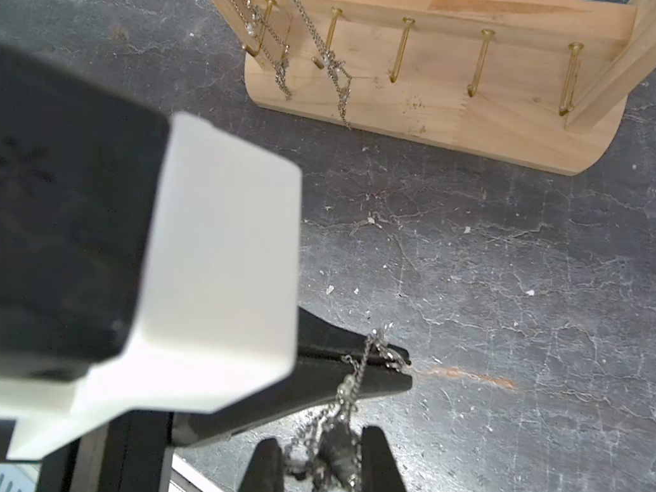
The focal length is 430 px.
**Question:** Out of the spot at pixel <187, 53> and the spot at pixel <94, 443>, which one is the farther away?
**Answer:** The spot at pixel <187, 53> is further away.

**Question:** Estimate the distance from the camera to the spot at pixel <217, 96>.
**Answer:** It's 0.335 m away.

**Question:** Between the spot at pixel <187, 53> and the spot at pixel <388, 186>, what's the distance?
**Answer:** roughly 0.197 m

**Question:** What's the camera's distance to the spot at pixel <568, 358>?
**Answer:** Depth: 0.271 m.

